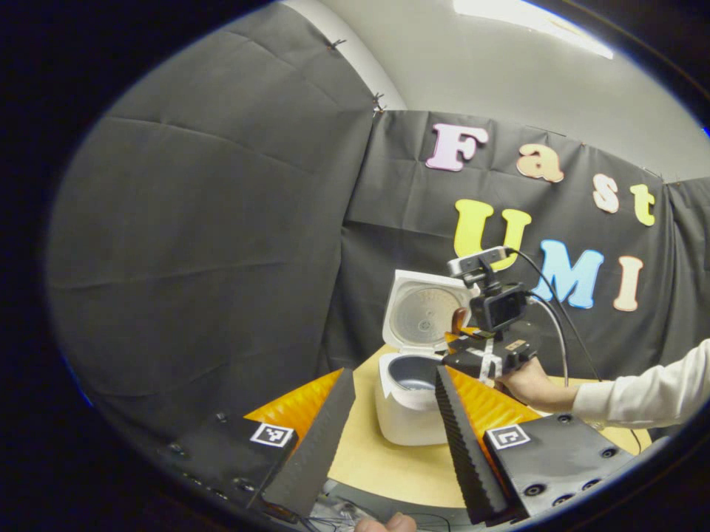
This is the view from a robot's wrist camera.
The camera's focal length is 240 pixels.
The white rice cooker seen at [407, 413] and the surface at [560, 210]: which of them is farther from the lens? Tell me briefly.
Probably the surface at [560, 210].
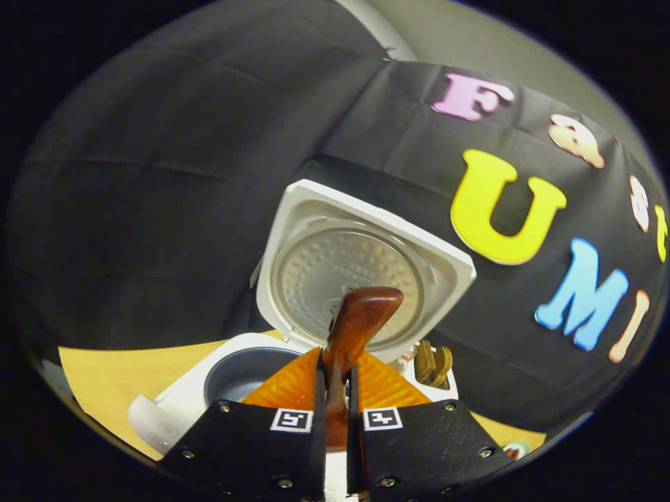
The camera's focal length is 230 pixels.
The pot seen at [243, 373] and the brown wooden spoon seen at [361, 313]: which of them is farther from the lens? Tell me briefly.
Probably the pot.
